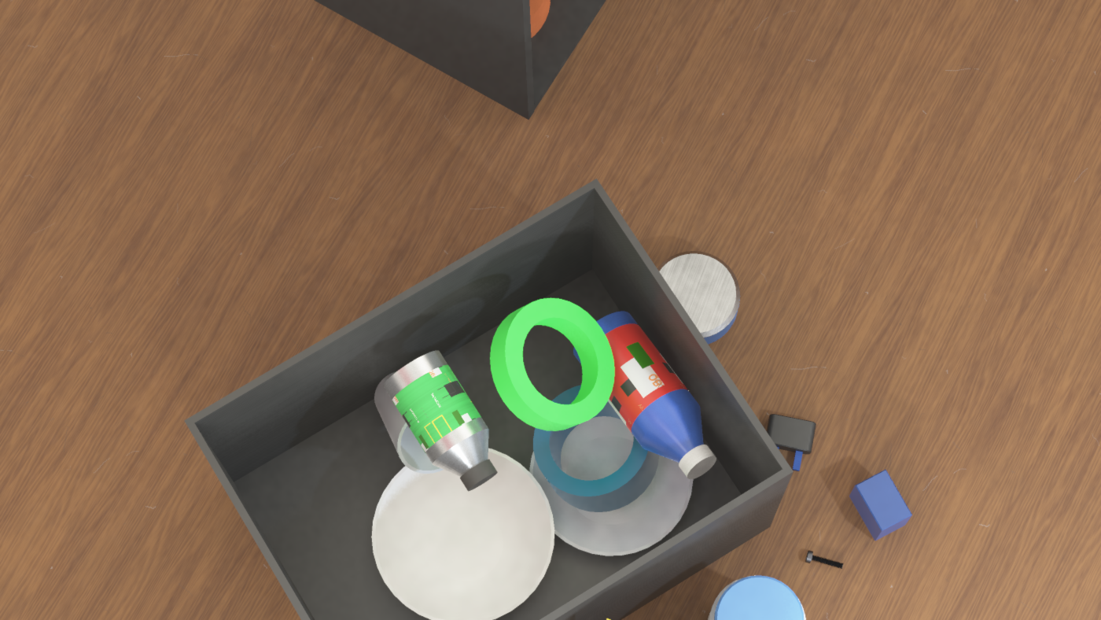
> Tell me the distance from the viewpoint to the block near (880, 505). Answer in m. Roughly is fine.
1.9
> I want to know how far the bottle near (443, 418) is from the camera. Answer in m. Roughly is fine.
1.8
> the depth at the spot at (20, 49)? Answer in m. Roughly is fine.
2.1
> Range to the spot at (127, 533)? Answer in m. Roughly is fine.
2.0
> depth from camera for the spot at (613, 565)
Answer in m. Roughly is fine.
2.0
> How distant is the block near (880, 505) from the bottle near (443, 418)? Answer in m. Roughly is fine.
0.4
